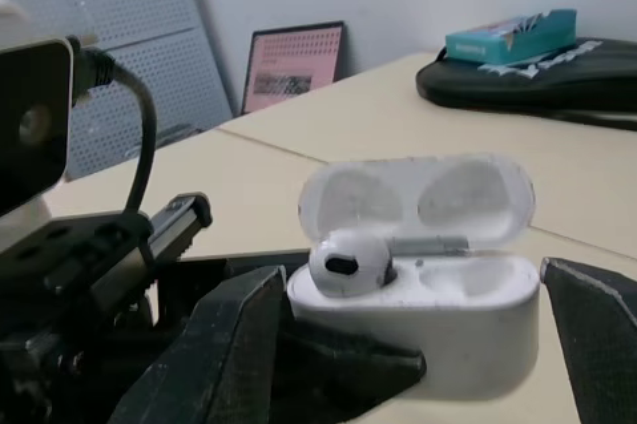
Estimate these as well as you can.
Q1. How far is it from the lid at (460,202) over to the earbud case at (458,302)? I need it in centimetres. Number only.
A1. 2.7

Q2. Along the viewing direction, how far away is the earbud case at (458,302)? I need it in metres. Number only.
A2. 0.102

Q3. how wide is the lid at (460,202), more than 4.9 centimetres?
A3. no

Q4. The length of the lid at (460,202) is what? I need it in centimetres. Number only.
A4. 5.5

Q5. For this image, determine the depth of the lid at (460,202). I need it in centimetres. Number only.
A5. 11.9

